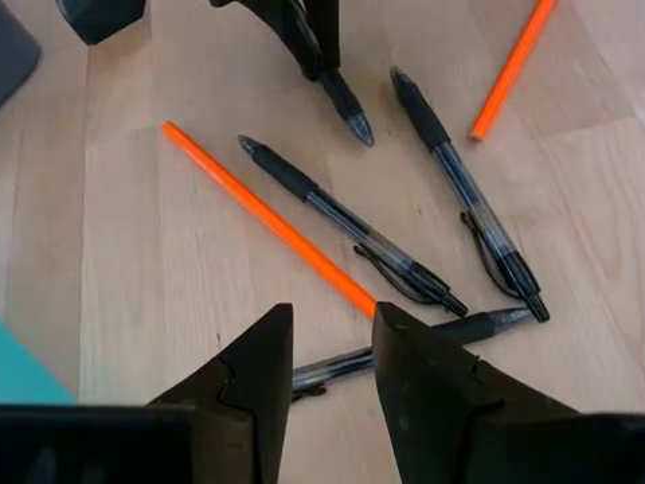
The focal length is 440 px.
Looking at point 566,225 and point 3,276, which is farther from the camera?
point 3,276

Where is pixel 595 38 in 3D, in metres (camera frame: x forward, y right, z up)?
(0.224, 0.135, 0.101)

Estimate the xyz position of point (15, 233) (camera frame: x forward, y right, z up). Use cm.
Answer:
(24.5, -18.2, 0.5)

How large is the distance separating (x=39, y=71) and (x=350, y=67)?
21.8 centimetres

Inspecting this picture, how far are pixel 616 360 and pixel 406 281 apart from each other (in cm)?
8.4

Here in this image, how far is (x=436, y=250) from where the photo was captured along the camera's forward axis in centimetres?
20.0

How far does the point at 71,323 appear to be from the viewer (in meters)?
0.22

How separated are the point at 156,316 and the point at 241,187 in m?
0.08

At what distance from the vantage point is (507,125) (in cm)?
21.6

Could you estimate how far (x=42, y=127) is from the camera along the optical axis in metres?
0.27

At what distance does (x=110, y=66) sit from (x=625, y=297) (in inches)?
12.26

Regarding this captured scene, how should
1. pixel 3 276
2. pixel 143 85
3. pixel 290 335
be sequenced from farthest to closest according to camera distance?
pixel 143 85, pixel 3 276, pixel 290 335

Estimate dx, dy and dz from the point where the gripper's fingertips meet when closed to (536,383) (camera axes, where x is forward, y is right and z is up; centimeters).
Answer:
(6.5, 8.0, -3.5)

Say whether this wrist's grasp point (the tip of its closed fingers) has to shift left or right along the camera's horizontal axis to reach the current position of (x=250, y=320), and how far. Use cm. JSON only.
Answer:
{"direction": "left", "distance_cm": 3.7}

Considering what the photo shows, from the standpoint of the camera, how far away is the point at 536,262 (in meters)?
0.19

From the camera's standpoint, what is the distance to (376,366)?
9.9 centimetres

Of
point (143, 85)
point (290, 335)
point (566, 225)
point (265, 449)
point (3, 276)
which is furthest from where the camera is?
point (143, 85)

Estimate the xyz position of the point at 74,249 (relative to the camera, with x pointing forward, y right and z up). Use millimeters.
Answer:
(234, -139, -4)

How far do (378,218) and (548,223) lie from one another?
74 mm

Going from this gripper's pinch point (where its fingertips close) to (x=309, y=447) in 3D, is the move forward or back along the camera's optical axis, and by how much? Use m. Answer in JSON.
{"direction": "forward", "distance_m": 0.069}

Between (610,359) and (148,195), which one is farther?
(148,195)

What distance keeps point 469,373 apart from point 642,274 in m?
0.15

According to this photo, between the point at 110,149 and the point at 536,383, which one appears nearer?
the point at 536,383

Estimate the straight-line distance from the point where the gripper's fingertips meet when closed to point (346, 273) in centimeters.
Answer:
9.3

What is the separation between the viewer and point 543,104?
21.6 cm

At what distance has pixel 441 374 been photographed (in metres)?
0.07

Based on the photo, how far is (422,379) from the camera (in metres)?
0.07
